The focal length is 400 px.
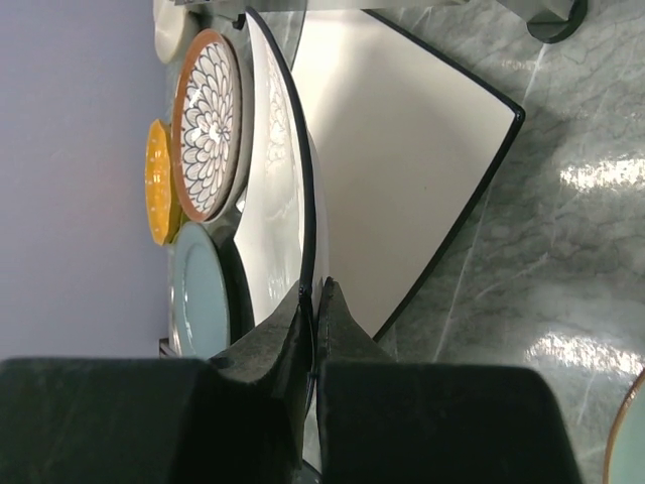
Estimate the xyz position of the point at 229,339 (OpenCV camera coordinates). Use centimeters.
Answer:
(-10.3, 10.1, 40.4)

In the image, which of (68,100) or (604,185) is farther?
(68,100)

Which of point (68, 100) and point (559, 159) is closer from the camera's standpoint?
point (559, 159)

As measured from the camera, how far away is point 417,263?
0.758ft

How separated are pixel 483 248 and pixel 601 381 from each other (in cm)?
7.9

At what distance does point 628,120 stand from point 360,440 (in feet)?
0.609

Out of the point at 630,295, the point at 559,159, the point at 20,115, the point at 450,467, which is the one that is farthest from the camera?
the point at 20,115

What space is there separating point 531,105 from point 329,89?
0.156 meters

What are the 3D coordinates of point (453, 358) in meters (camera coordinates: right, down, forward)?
(0.071, 0.068, 0.228)

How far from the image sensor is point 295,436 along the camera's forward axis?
0.277 feet

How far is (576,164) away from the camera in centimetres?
17.4

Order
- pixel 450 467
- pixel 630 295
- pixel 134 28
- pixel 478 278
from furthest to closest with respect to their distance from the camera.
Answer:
pixel 134 28
pixel 478 278
pixel 630 295
pixel 450 467

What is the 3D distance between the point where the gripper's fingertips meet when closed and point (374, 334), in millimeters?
120

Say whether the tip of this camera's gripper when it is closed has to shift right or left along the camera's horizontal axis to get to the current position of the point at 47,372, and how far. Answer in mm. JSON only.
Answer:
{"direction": "left", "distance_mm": 19}

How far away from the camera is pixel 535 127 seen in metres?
0.188

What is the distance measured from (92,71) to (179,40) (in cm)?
27.5

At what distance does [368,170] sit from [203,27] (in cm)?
42.7

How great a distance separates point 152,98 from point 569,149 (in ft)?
2.553

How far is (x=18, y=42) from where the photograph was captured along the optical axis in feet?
2.107

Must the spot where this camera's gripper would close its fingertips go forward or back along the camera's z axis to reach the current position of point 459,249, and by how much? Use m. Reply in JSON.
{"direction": "forward", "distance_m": 0.075}

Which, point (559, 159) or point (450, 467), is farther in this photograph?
point (559, 159)

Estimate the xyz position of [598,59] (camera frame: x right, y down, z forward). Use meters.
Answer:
(0.114, -0.077, 0.166)

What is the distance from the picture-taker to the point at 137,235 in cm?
74.6

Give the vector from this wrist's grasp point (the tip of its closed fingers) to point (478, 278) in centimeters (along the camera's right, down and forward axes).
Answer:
(8.5, 0.2, 6.5)

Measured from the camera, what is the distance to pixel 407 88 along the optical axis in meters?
0.236

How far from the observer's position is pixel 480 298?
214mm

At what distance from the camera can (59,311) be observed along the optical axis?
0.674 metres
